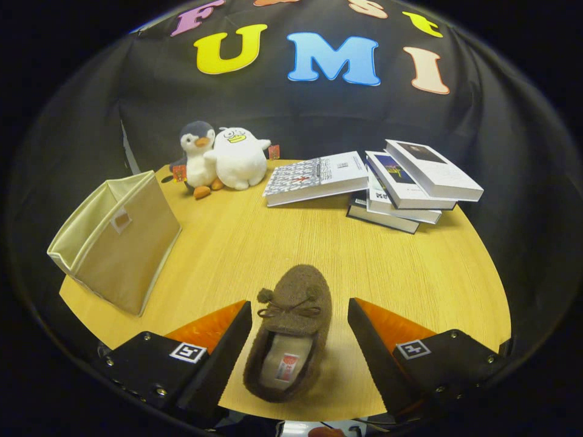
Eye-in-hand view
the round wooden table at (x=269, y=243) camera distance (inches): 15.3
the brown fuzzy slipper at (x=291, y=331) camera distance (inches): 7.4
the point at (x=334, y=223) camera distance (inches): 16.5
